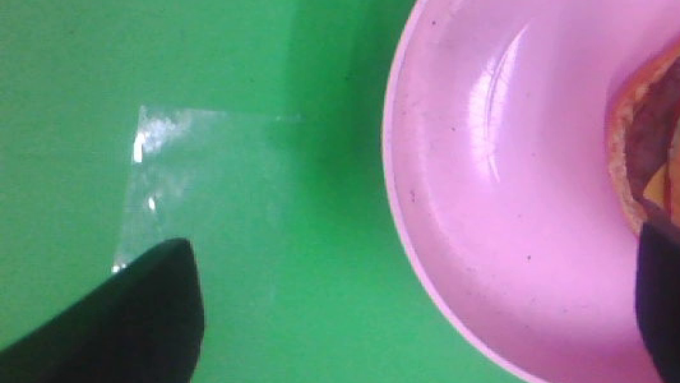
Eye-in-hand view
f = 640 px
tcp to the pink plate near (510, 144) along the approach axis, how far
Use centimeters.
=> 12.2
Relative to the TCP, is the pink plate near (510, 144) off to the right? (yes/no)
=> Yes
